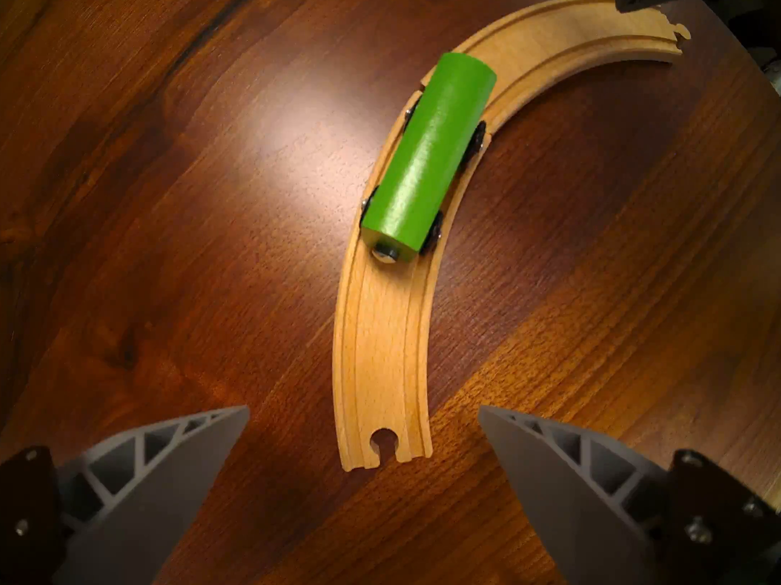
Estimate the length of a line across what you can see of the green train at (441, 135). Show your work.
Physical size ≈ 8.5 cm
Opposite edges: (382, 261), (478, 59)
Size in the image = √((478 − 382)² + (261 − 59)²) = 224 px
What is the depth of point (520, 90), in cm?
14.4
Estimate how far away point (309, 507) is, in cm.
16.1
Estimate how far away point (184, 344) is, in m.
0.162
